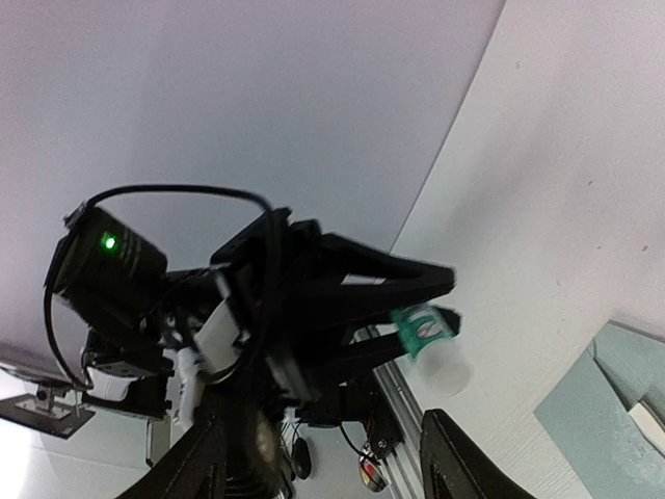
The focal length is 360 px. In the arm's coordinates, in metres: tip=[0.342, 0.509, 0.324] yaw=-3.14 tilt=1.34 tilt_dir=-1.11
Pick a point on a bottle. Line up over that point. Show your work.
Bottle: at (430, 343)
Where the gripper would land: (640, 395)
Gap right in the image ~ 0.001 m
Gap up in the image ~ 0.033 m
Image right, in the arm's axes = (cos(yaw), sin(yaw)) = (cos(-3.14), sin(-3.14)) = (-1.000, -0.002)
Image up, in the arm's axes = (-sin(yaw), cos(yaw)) = (0.002, -1.000)
Move = gap right * image right + gap up * image up = 0.001 * (-1.000, -0.002) + 0.033 * (0.002, -1.000) = (-0.001, -0.033) m
Target = tip + move = (0.342, 0.509) + (-0.001, -0.033) = (0.341, 0.476) m
Distance to move = sqrt((-0.001)**2 + (-0.033)**2) = 0.033 m
Lined up before moving (within 0.02 m)? 0.033 >= 0.02, so no
